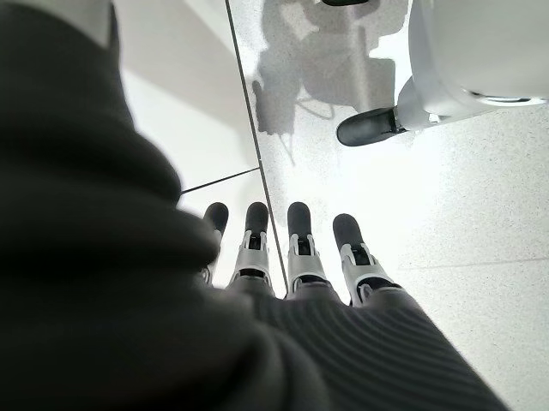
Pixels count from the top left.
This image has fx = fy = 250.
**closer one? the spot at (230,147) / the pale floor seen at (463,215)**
The spot at (230,147)

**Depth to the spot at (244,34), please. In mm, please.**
About 598 mm

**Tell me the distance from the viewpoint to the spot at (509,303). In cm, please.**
About 56.7 cm

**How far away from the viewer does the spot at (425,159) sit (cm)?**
About 55.5 cm

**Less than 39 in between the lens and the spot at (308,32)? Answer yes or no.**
Yes

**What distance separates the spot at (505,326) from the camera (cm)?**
About 57.8 cm

